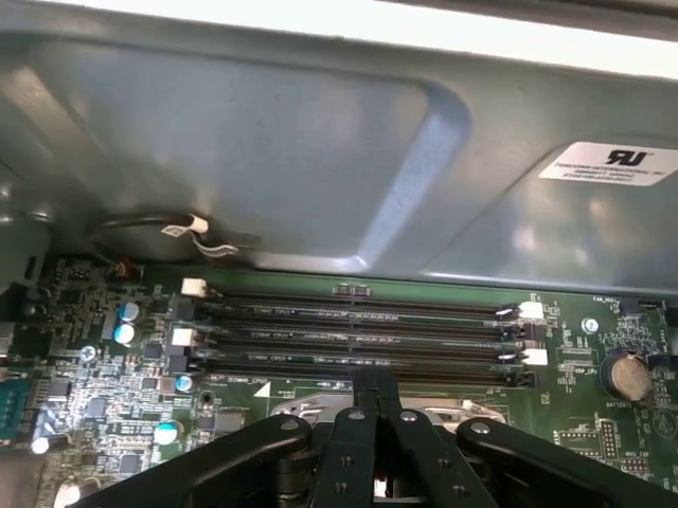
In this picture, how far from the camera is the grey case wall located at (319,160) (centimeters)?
Maybe 10.7 centimeters.
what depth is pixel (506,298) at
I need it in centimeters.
Looks like 19.9 centimeters.
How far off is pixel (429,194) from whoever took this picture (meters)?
0.116 meters, roughly.
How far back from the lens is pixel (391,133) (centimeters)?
Maybe 9.4 centimeters.
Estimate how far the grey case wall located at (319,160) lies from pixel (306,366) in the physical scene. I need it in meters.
About 0.103 meters.
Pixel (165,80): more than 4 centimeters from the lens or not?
yes
